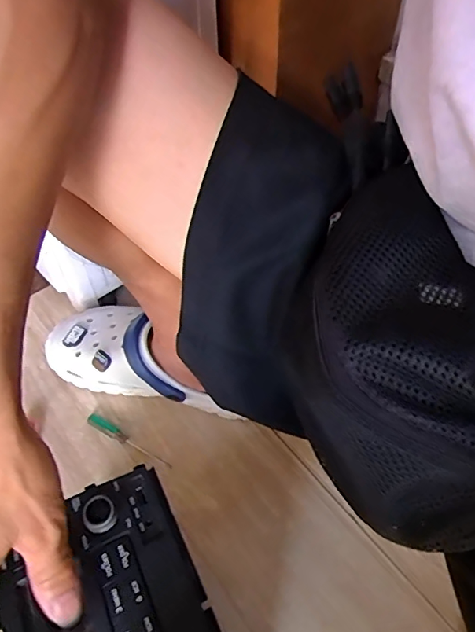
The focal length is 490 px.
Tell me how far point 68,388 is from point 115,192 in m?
0.352

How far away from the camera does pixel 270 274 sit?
337 millimetres

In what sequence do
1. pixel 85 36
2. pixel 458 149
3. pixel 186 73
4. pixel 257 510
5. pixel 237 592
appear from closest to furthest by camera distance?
pixel 458 149
pixel 85 36
pixel 186 73
pixel 237 592
pixel 257 510

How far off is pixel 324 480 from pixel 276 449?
2.43 inches

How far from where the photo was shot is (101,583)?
0.311 meters

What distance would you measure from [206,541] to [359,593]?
6.10 inches

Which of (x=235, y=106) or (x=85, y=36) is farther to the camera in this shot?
(x=235, y=106)

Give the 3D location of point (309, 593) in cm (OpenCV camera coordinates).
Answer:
(6.9, 26.6, 47.4)

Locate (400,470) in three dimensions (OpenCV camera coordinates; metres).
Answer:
(0.079, 0.075, 0.238)

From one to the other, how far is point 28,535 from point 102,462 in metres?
0.298

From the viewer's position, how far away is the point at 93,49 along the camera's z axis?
0.805 feet

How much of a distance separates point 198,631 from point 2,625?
127 millimetres

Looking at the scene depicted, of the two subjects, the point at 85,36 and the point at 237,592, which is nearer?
the point at 85,36

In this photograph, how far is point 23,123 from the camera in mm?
224

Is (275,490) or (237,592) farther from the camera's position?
(275,490)

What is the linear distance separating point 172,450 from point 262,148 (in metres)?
0.370

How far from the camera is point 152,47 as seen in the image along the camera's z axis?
0.933 feet

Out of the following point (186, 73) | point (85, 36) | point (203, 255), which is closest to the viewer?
point (85, 36)

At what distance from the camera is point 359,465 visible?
0.838 feet

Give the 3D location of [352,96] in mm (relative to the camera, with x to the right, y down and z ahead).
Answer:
(80, -152, 341)

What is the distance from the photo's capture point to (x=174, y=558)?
323 millimetres

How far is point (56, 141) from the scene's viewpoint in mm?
242

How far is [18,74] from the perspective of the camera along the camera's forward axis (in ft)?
0.712
